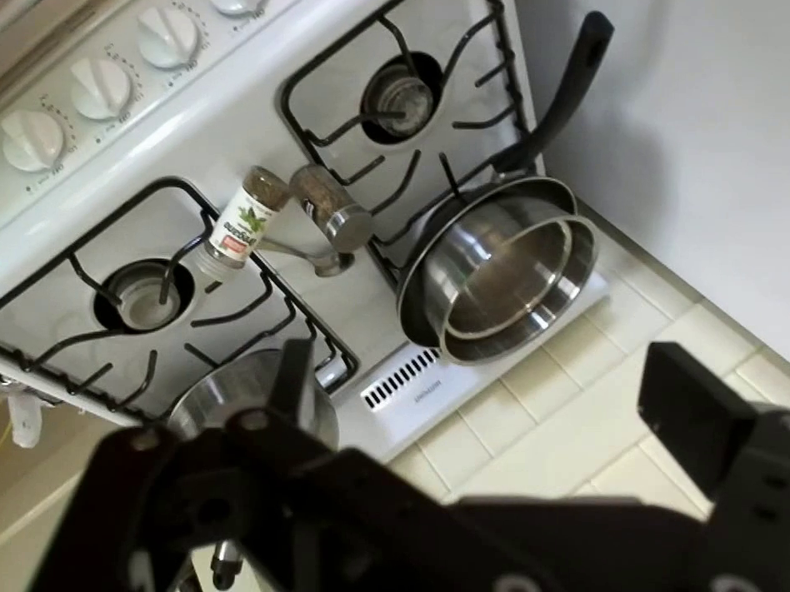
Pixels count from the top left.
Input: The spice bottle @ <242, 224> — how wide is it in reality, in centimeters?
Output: 4.4
